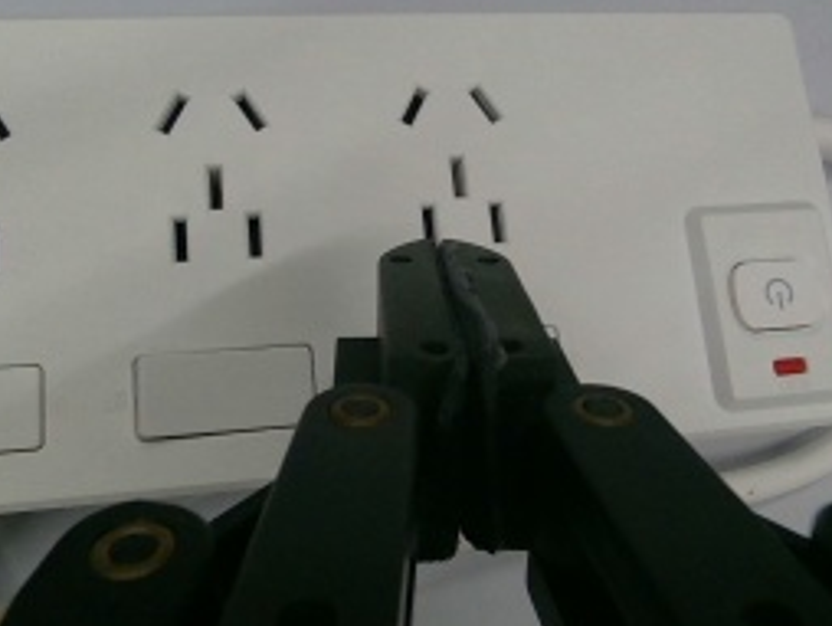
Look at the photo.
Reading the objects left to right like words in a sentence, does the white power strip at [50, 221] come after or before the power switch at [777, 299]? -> Before
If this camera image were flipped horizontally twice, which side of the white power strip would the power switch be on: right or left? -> Right
